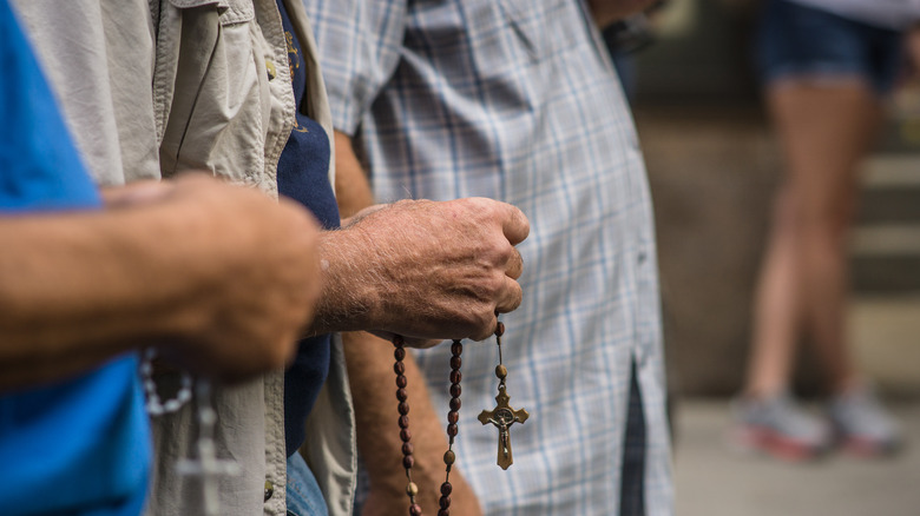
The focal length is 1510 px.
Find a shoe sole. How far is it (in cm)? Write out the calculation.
Location: (775, 444)
Edge pixels: (731, 435), (822, 455)
Size in the image = √((822 - 731)² + (455 - 435)²) = 93 px
True size ≈ 19.0 cm
Depth = focal length × true size / size in the image = 1510 × 19.0 / 93 = 308.5 cm
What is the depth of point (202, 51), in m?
1.22
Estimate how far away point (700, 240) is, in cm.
348.4
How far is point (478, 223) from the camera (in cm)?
130.4
